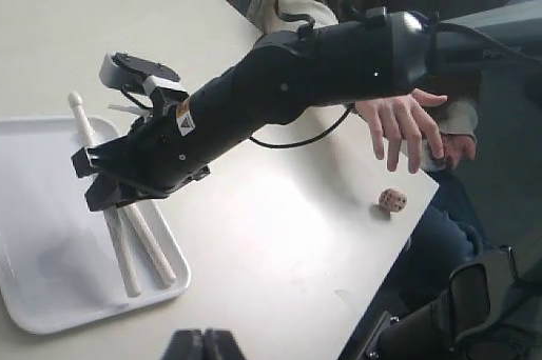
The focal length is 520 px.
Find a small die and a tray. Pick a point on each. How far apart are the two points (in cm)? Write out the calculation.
Small die: at (391, 199), depth ≈ 72.2 cm
Tray: at (15, 211), depth ≈ 51.5 cm
Offset across the image ≈ 44.8 cm
Depth offset = 72.2 − 51.5 = 20.7 cm
Total distance = √(offset across the image² + depth offset²) = √(44.8² + 20.7²) = 49.4 cm
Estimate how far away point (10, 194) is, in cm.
52.3
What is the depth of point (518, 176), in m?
2.178
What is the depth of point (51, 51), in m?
0.663
